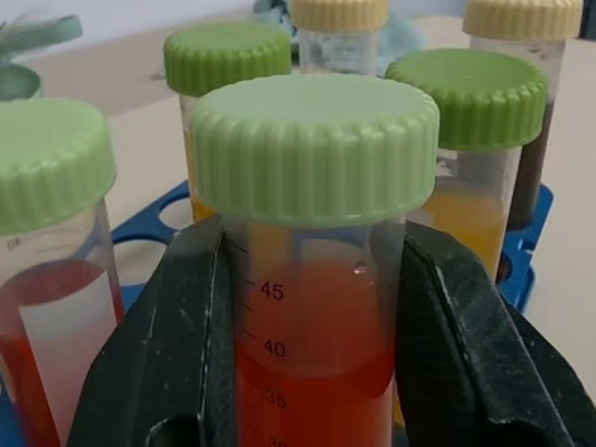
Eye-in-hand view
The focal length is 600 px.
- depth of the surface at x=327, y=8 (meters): 0.198
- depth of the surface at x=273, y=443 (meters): 0.091
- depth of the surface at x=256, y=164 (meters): 0.071
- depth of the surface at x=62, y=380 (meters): 0.127
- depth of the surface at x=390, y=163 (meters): 0.071
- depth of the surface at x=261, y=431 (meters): 0.092
